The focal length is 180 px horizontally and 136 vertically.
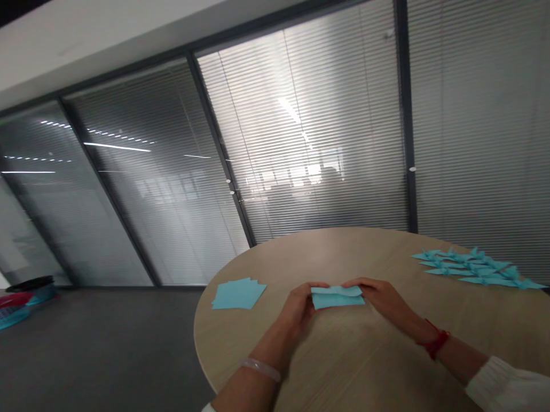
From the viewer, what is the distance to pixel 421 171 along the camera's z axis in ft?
3.160

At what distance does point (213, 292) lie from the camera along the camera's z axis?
557 mm

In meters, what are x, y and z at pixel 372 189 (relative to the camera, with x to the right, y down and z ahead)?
(0.597, -0.131, 1.073)

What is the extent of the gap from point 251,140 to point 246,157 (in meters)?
0.143

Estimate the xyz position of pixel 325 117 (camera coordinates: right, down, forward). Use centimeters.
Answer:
(28.9, -66.4, 101.5)

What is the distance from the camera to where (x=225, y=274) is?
2.207 feet

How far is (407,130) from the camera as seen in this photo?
0.932 meters

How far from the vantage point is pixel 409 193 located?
104.3cm

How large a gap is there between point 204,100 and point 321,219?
1.262 m

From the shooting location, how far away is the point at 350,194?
1153 mm

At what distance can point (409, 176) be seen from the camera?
39.30 inches

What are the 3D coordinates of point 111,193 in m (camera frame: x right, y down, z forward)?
(-1.421, -0.151, 1.711)

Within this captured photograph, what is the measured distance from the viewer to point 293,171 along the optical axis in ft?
3.822

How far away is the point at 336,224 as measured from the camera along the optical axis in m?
1.223

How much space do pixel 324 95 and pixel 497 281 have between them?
4.034 ft

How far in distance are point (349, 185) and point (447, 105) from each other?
68.0cm
